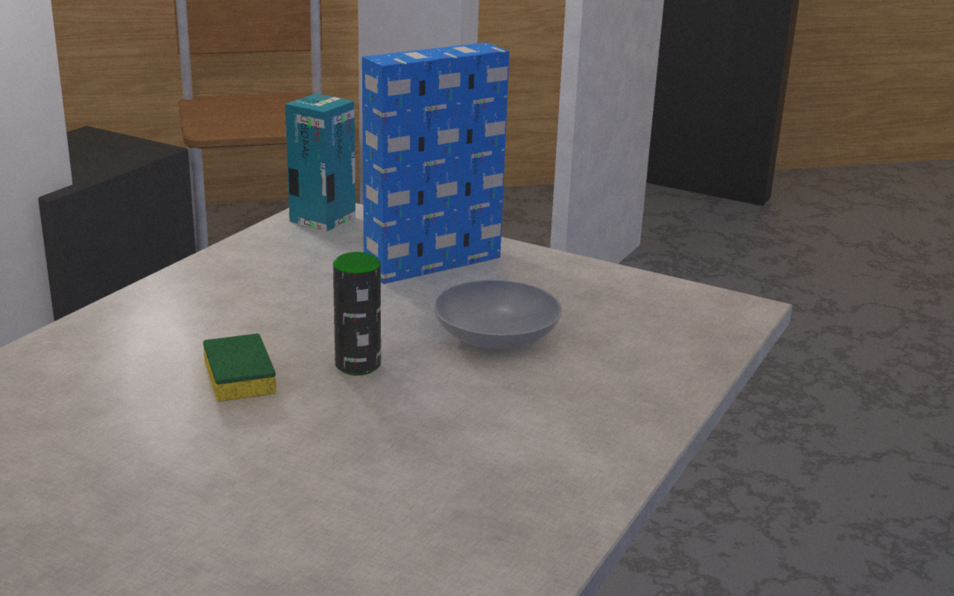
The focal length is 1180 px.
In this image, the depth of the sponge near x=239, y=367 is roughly 1.30 meters.
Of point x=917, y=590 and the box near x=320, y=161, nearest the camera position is the box near x=320, y=161.
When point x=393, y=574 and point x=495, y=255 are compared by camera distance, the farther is point x=495, y=255.
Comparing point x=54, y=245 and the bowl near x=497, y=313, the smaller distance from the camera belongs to the bowl near x=497, y=313.
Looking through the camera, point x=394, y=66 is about 1.46 meters away.
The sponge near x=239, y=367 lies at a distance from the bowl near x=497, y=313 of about 0.35 meters.
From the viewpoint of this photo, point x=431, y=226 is 1.58 meters away.
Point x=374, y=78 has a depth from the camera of 1.48 meters.
